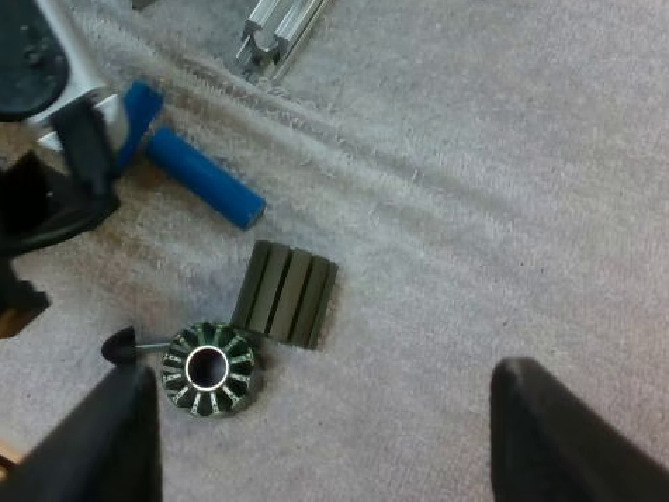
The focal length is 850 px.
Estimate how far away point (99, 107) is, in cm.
23.2
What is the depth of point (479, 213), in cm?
41.1
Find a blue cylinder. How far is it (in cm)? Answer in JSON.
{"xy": [169, 151], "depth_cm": 42.0}
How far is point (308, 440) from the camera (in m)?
0.391
